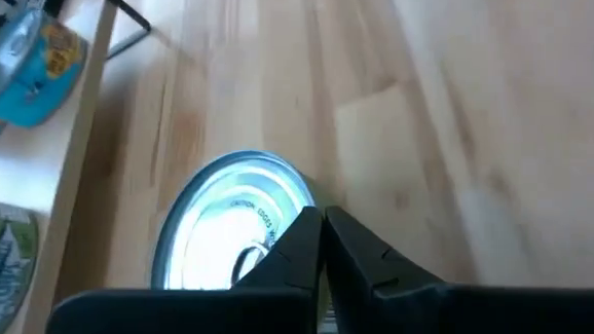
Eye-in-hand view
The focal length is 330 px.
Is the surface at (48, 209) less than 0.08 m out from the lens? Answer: nope
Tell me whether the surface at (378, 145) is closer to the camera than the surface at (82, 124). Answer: yep
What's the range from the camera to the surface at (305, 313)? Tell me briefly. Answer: The surface at (305, 313) sits about 0.035 m away.
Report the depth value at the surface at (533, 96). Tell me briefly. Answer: 0.130 m or so.
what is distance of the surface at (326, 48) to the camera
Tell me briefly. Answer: Approximately 0.192 m.
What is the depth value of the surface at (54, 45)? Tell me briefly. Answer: 0.221 m or so.
